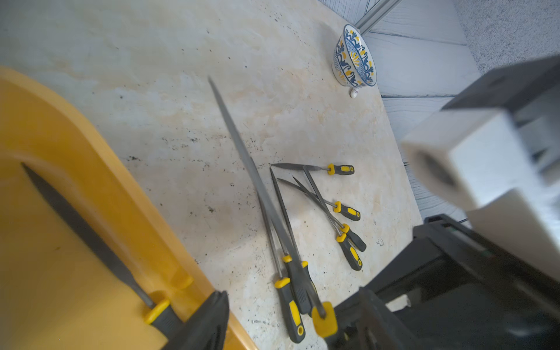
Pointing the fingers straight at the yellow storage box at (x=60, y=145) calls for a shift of 0.124 meters to the left and 0.056 meters up.
